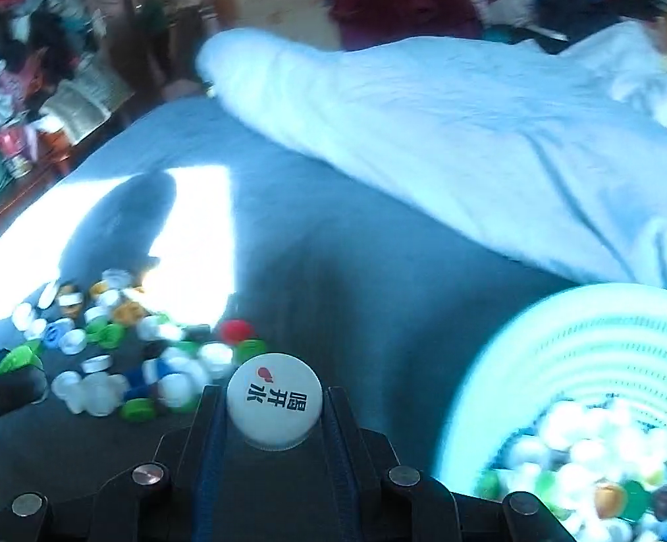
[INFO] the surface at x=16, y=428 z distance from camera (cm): 29.8
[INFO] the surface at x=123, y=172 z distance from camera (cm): 79.9
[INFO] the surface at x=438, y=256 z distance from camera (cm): 50.9
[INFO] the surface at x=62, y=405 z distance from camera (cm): 32.6
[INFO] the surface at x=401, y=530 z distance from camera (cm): 6.5
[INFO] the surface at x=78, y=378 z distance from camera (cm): 34.6
